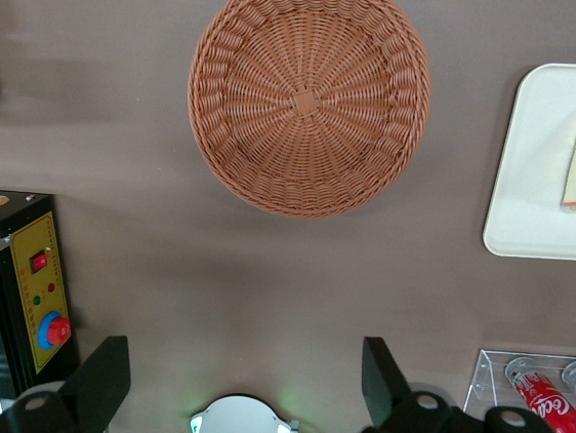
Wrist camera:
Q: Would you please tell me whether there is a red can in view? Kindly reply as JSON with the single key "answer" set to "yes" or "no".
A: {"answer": "yes"}
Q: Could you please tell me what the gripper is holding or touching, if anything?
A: Nothing
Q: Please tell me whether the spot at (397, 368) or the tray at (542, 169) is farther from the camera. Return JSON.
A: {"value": "tray at (542, 169)"}
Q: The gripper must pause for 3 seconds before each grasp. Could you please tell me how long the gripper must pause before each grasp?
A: 3 seconds
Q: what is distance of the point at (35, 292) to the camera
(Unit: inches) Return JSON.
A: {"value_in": 22.2}
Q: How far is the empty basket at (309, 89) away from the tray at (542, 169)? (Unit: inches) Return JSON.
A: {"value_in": 13.2}
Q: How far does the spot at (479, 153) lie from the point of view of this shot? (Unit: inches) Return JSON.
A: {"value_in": 21.4}
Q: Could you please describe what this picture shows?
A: A robot gripper's dark fingers are over a grey-brown surface with a round woven basket, a white tray, a black device with a yellow control panel, and a clear container holding a red can.
